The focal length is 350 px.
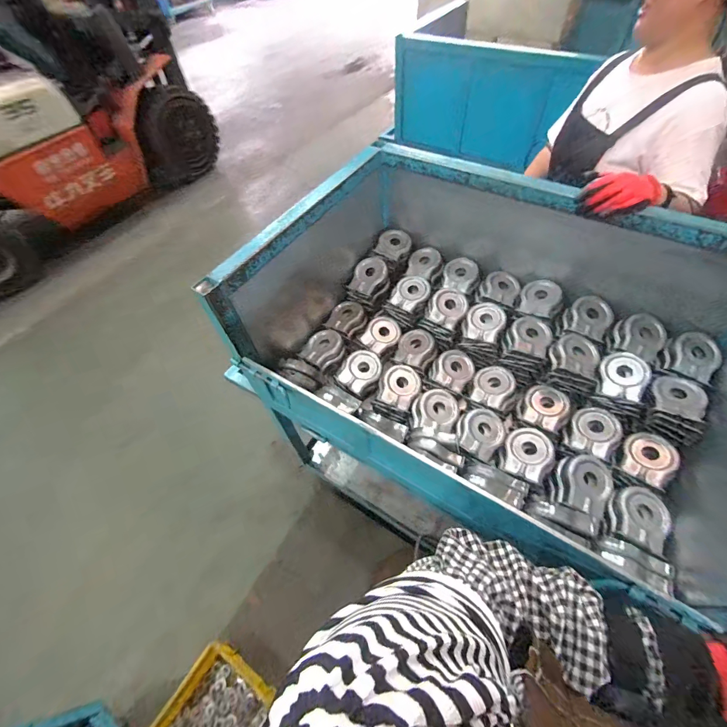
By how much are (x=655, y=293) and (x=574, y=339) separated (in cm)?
22.7

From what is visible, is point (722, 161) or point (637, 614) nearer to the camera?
point (637, 614)

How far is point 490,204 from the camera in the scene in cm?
86.7

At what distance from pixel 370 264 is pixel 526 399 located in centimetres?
56.0

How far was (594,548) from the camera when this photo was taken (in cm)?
63.2

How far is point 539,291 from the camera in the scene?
3.007 ft

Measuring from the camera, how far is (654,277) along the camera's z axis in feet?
2.66

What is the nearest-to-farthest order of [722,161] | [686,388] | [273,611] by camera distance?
[686,388] → [273,611] → [722,161]

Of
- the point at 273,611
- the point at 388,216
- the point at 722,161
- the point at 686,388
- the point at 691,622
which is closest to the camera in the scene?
the point at 691,622

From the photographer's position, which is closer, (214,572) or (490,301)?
(490,301)

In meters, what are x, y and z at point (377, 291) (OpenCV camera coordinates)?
(0.041, -0.208, 1.004)

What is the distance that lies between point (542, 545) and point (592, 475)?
0.690 ft

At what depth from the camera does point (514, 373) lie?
89.0 cm

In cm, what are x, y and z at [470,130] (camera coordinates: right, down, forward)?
(48.1, -104.4, 156.2)

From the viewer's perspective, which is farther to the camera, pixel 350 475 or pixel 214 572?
pixel 214 572

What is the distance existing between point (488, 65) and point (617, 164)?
87.0 centimetres

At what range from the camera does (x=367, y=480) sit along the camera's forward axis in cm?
135.2

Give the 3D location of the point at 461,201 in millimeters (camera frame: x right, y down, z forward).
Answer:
(254, -419, 905)

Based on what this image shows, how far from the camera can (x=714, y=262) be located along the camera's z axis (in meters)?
0.69

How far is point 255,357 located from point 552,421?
2.284 ft

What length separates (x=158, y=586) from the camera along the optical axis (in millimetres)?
1562

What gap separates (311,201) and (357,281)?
288mm

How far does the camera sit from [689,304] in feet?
2.61
